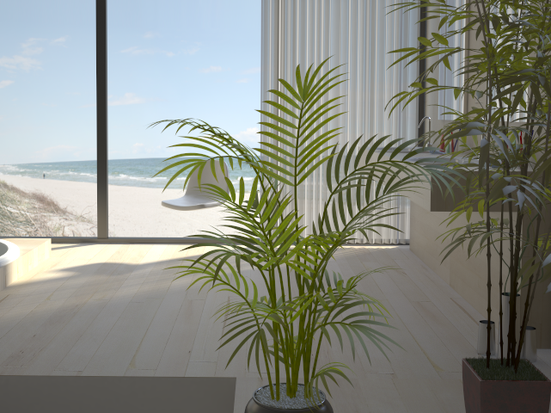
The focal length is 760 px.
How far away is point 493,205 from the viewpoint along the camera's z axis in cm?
332

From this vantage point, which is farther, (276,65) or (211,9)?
(211,9)

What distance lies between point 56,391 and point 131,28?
1355 centimetres

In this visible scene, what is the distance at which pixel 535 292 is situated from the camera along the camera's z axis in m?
3.37

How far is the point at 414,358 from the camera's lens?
3.25 meters

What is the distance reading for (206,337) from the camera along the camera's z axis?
3.49 m

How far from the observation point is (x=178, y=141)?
1603cm

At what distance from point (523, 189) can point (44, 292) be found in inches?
116

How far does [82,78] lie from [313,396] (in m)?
14.4

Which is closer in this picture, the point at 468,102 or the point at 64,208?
the point at 468,102

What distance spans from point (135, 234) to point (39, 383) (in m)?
13.3

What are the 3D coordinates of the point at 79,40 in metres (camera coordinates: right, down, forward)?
(-4.04, -3.40, 15.37)

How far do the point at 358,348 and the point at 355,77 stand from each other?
9.27 feet

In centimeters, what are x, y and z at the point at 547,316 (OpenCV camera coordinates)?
(118, 47, 338)

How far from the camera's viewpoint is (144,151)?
1597cm

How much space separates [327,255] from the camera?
82.5 inches

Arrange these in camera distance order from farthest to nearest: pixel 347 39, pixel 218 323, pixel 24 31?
pixel 24 31 > pixel 347 39 > pixel 218 323

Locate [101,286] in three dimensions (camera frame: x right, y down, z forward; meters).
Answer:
(-1.02, 0.47, 4.46)

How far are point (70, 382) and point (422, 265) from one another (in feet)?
9.42

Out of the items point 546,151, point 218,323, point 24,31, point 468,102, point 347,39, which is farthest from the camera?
point 24,31

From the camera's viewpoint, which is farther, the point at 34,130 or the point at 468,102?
the point at 34,130

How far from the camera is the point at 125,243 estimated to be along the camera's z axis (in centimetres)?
591

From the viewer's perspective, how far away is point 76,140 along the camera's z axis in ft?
51.2
